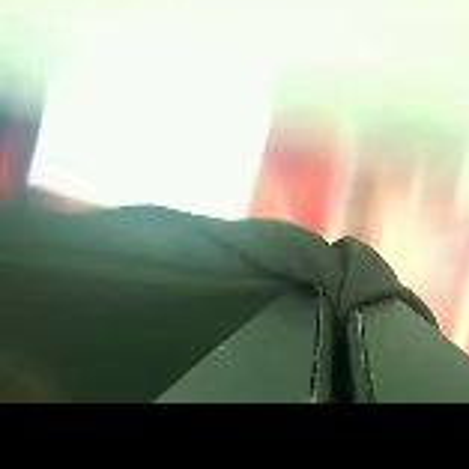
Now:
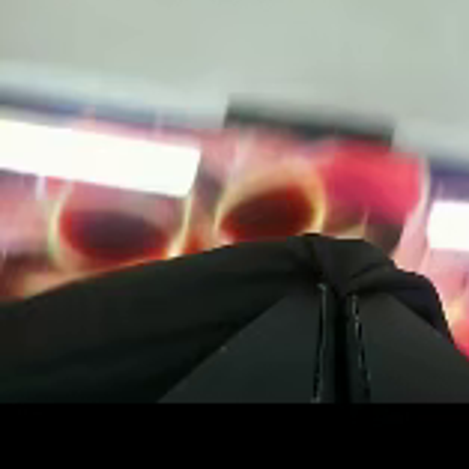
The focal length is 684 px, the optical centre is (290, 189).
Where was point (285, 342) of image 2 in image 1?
on the gripper
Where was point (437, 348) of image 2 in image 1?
on the gripper
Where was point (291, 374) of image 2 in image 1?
on the gripper
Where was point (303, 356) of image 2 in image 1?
on the gripper
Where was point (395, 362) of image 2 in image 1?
on the gripper
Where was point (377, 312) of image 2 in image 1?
on the gripper
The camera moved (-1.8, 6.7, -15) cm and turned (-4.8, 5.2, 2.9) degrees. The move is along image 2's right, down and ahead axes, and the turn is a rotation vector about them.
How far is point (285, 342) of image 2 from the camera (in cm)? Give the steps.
In image 1: it moves with the camera, so can't triangulate
Estimated depth ≈ 12.0 cm
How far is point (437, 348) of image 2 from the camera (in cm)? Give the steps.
In image 1: it moves with the camera, so can't triangulate
Estimated depth ≈ 11.7 cm
